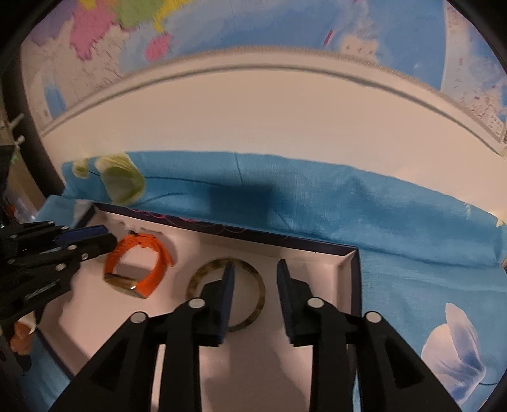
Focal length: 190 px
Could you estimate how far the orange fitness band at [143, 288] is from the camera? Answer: 132 mm.
